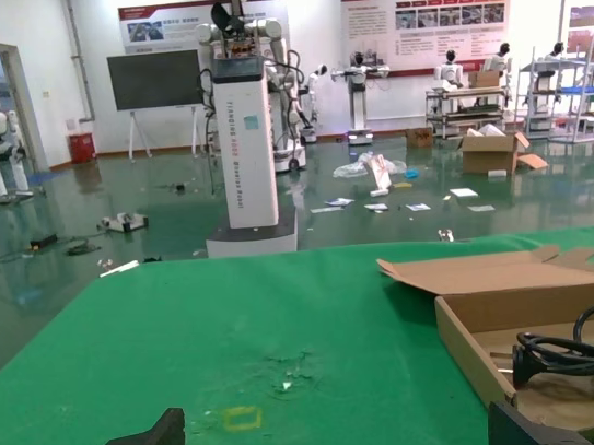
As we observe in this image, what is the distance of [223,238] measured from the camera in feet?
7.962

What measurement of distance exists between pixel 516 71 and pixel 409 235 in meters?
4.254

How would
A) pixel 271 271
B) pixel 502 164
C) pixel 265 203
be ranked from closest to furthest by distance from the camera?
pixel 271 271 < pixel 265 203 < pixel 502 164

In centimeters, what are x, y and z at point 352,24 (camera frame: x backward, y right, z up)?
(-607.8, 78.7, 279.1)

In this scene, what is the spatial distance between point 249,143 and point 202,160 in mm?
3754

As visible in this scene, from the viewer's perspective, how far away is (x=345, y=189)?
421.7 centimetres

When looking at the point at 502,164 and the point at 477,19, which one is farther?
the point at 477,19

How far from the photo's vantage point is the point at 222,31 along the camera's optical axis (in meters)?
2.822

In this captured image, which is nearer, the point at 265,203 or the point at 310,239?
the point at 265,203

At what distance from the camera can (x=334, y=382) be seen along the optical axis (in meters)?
0.452

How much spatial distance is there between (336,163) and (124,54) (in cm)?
356.2

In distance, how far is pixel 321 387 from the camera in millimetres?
446

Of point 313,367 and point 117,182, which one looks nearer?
point 313,367

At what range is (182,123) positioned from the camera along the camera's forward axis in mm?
6326

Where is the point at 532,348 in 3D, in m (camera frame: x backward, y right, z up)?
(-0.400, 0.224, -0.120)

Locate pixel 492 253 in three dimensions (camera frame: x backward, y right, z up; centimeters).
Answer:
(-73.5, 33.9, -5.3)

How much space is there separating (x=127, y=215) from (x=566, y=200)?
3589 millimetres

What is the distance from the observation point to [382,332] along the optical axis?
0.532 metres

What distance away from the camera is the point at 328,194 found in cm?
410.3

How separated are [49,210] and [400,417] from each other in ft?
15.215

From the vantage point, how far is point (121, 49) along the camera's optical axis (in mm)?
6196

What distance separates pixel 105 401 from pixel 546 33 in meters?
7.151

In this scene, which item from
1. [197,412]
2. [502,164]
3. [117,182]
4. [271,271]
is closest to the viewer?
[197,412]
